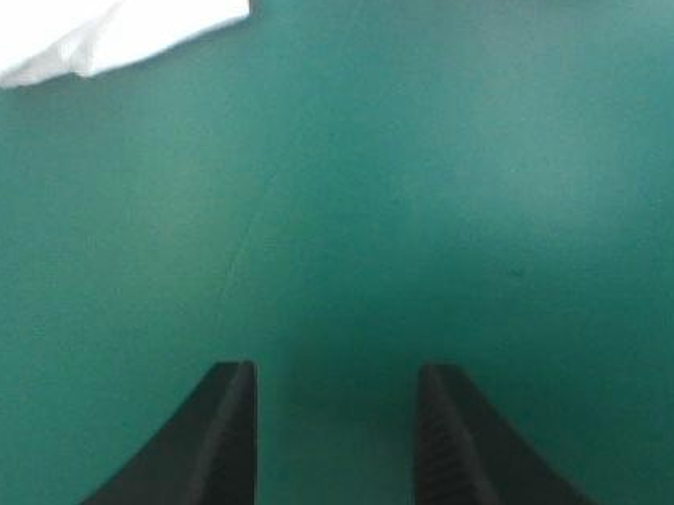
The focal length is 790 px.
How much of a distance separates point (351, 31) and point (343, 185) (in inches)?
0.97

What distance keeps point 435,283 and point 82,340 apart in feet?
0.25

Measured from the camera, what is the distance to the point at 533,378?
124 mm

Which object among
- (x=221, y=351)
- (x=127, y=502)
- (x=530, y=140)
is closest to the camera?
(x=127, y=502)

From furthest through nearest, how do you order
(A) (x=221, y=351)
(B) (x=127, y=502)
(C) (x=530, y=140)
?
(A) (x=221, y=351), (C) (x=530, y=140), (B) (x=127, y=502)

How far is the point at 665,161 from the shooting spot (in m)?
0.11

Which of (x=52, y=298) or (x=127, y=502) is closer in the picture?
(x=127, y=502)

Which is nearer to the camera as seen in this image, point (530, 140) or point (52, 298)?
point (530, 140)

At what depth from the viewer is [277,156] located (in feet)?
0.44

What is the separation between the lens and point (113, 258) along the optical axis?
154mm

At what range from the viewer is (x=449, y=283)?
0.413 ft

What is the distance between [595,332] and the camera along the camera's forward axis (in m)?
0.12

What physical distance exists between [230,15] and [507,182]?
53 millimetres

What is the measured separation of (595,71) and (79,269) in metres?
0.10

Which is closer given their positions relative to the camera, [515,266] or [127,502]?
[127,502]

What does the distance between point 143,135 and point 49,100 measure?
23mm

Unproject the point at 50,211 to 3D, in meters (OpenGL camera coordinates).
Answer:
(-0.057, 0.008, -0.158)

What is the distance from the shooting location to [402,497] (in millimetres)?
138

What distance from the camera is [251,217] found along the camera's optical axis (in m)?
0.14

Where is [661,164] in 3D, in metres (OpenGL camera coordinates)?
(0.044, 0.012, -0.109)

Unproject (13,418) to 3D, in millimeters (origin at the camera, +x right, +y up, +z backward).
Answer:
(-70, -36, -174)

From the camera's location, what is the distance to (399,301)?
0.427 feet

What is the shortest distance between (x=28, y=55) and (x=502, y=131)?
0.271ft
